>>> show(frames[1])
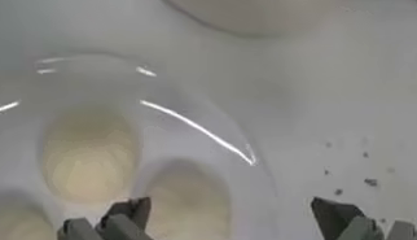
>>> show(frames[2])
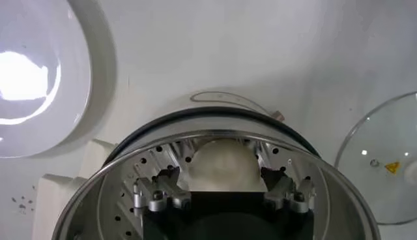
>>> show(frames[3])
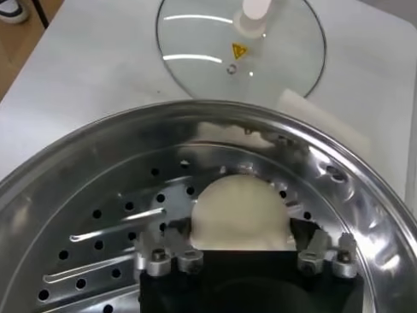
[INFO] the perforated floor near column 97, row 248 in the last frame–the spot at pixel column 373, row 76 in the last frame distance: 492 mm
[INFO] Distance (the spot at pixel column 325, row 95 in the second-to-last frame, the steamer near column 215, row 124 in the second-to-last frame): 266 mm
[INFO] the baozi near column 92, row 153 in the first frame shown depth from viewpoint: 368 mm
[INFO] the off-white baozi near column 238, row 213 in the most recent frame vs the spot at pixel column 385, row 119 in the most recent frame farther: the spot at pixel column 385, row 119 in the most recent frame
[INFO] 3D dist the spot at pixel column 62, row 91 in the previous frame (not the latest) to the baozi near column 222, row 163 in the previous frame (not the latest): 286 mm
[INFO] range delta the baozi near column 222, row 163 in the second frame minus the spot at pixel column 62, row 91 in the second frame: -112 mm
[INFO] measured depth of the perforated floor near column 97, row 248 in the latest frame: 215 mm
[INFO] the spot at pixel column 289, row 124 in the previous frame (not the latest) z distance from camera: 390 mm
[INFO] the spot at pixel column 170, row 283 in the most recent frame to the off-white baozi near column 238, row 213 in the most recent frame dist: 94 mm
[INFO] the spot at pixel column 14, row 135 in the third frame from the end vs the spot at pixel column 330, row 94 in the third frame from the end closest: the spot at pixel column 14, row 135 in the third frame from the end
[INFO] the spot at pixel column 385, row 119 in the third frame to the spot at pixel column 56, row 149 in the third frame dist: 475 mm
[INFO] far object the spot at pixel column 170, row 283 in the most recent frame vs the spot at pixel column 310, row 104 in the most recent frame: the spot at pixel column 310, row 104 in the most recent frame
